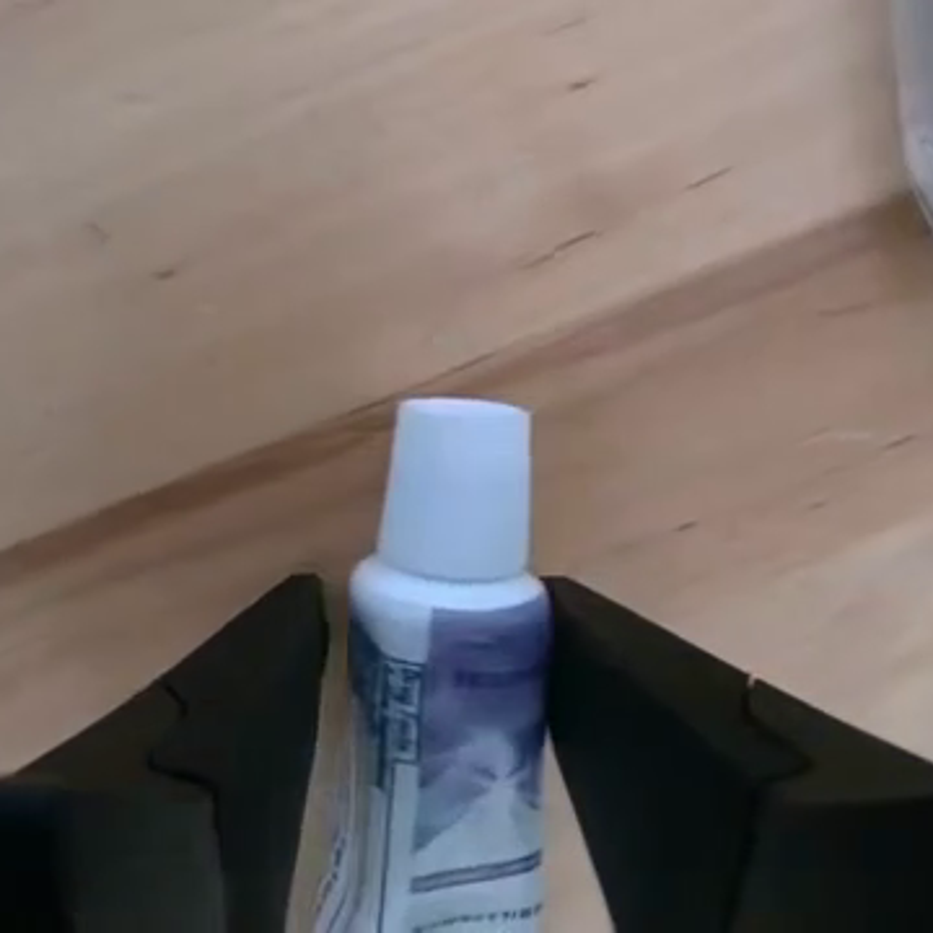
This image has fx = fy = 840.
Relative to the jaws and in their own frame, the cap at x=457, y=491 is 0.1 centimetres to the right, 2.3 centimetres up and 1.2 centimetres back.
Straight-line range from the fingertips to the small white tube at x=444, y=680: 1.9 centimetres.
